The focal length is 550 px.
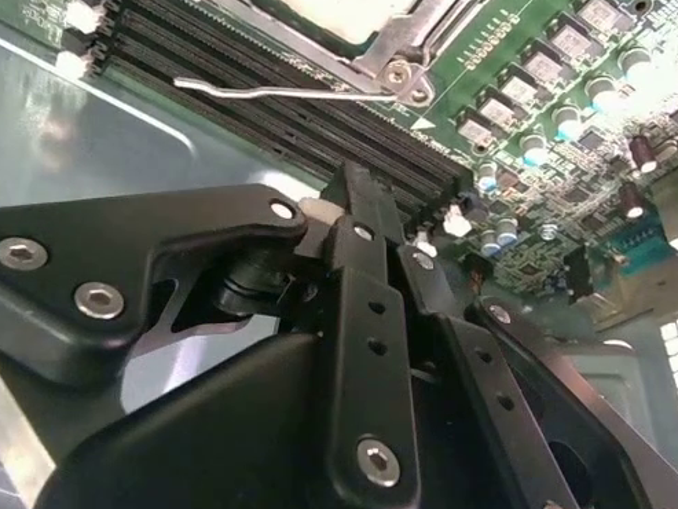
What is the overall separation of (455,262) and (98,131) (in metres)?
0.163

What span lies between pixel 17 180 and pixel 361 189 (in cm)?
11.1

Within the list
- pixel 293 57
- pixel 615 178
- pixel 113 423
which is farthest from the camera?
pixel 615 178

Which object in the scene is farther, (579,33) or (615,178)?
(615,178)

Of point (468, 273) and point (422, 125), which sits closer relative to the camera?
point (422, 125)

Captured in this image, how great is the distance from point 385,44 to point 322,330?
111 mm

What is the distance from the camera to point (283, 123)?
20.4cm

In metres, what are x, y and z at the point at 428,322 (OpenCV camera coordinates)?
(0.017, 0.013, 0.105)

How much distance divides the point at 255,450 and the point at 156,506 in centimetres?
1.4

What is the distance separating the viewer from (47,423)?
0.063 metres

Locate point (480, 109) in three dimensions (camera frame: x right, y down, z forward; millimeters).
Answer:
(47, -49, 181)

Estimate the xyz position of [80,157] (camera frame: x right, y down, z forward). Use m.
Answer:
(-0.089, -0.033, 0.183)

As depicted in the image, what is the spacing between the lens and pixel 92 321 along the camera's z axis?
0.066 metres

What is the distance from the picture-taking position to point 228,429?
67mm

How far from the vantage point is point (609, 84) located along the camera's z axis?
0.561 feet

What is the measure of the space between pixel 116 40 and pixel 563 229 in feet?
0.618

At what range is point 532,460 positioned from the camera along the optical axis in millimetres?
77

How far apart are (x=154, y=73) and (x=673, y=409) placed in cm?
21.7

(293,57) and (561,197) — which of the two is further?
(561,197)

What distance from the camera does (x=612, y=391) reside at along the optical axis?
0.648ft

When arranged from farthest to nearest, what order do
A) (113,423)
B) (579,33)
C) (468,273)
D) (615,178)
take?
(468,273), (615,178), (579,33), (113,423)

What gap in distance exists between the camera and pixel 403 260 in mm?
122

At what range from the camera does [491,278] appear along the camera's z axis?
0.260 metres
